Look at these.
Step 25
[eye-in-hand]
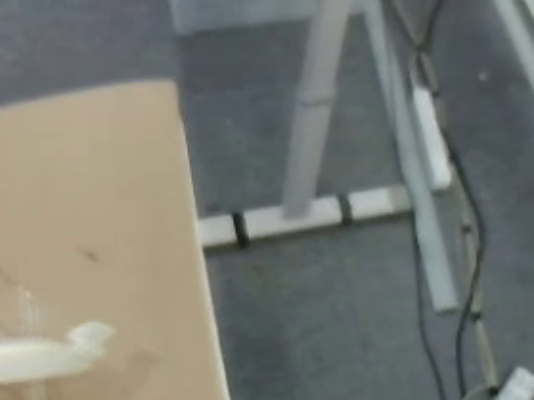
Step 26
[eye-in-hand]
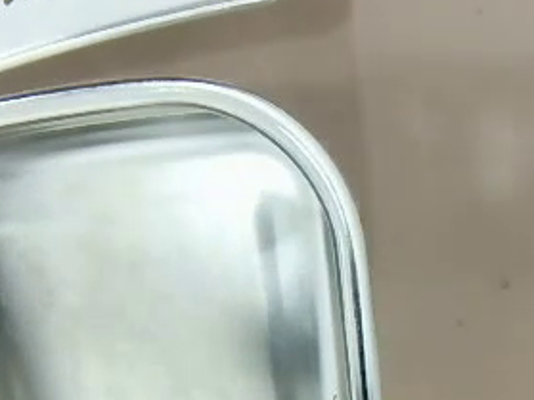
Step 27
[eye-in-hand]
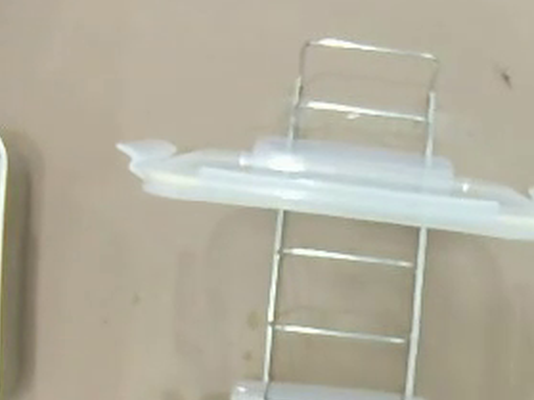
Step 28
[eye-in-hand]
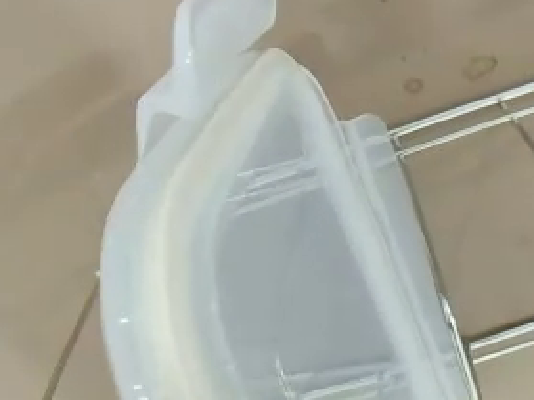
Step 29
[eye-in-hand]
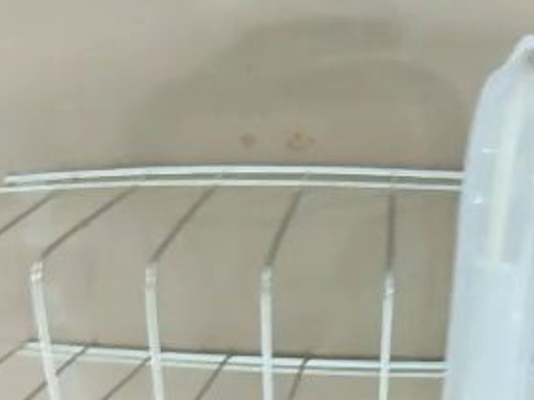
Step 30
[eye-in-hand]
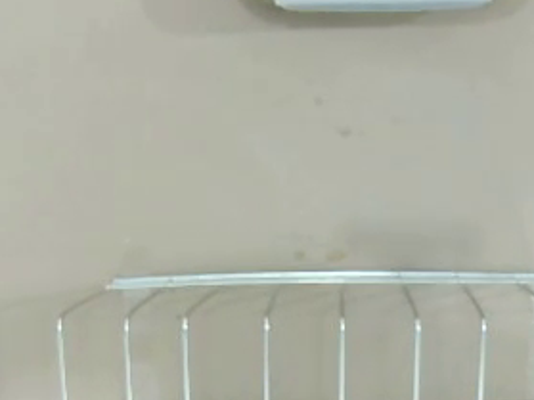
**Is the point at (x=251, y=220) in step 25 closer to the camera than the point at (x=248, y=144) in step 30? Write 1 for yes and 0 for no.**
0

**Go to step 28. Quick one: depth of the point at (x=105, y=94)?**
Around 0.8 ft.

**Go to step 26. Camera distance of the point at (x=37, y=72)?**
Around 1.2 ft.

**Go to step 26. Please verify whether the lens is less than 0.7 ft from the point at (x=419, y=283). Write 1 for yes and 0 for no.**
0

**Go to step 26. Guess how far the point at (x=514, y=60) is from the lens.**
Around 1.0 ft.

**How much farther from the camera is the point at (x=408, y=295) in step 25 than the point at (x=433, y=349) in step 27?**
4.0 ft.

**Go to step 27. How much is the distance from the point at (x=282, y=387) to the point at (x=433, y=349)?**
Around 0.3 ft.

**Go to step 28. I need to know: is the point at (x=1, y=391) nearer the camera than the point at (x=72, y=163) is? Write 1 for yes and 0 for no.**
0

